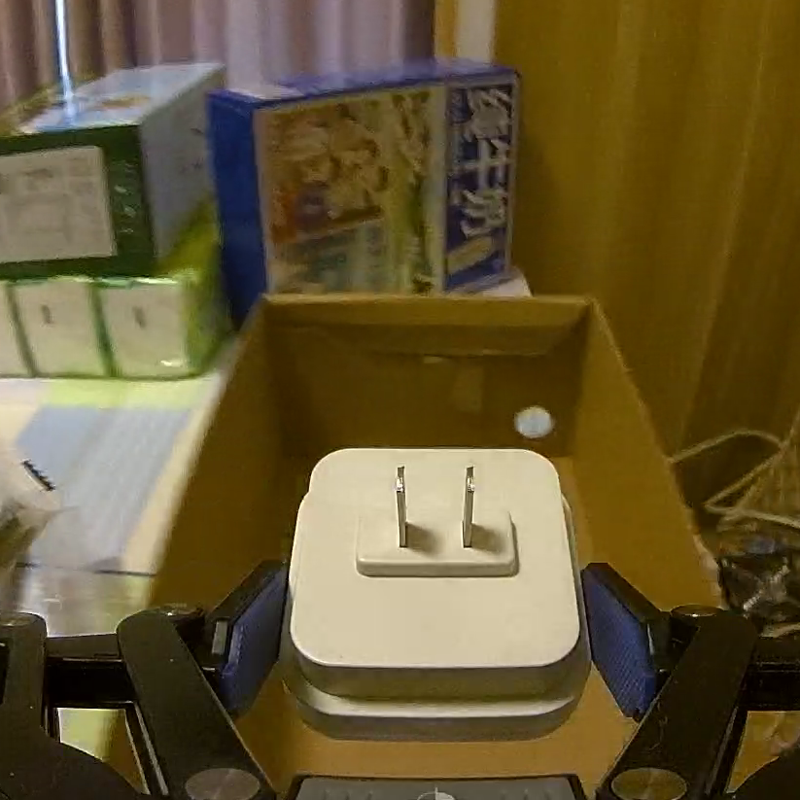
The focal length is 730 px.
is the white plug adapter near (434, 618) thinner than 70 mm across
A. Yes
B. No
A.
Is the brown cardboard box near (330, 372) farther from the camera than the white plug adapter near (434, 618), or is it the other way around?
A. the brown cardboard box
B. the white plug adapter
A.
What's the spatial distance between the brown cardboard box near (330, 372) and the white plug adapter near (434, 618)?
A. 171 mm
B. 370 mm
B.
